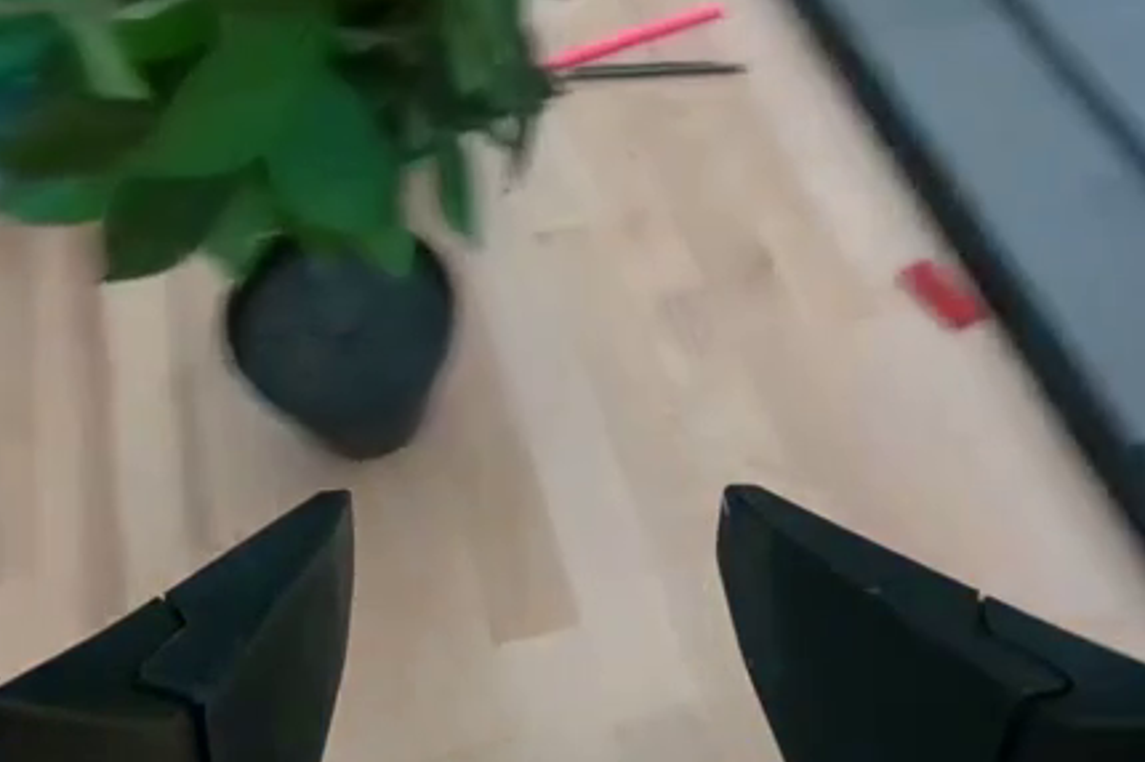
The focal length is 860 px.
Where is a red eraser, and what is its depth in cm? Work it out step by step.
Pixel: (930, 281)
Edges: (916, 265), (972, 322)
Apparent span = sqrt((972 - 916)^2 + (322 - 265)^2) = 80 px
Real span ≈ 4.8 cm
Depth = focal length * real span / apparent span = 860 * 4.8 / 80 = 51.6 cm
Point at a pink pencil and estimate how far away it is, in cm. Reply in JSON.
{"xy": [709, 11], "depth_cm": 66.4}
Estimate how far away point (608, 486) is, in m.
0.482
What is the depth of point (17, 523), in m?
0.484
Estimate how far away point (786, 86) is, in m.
0.624
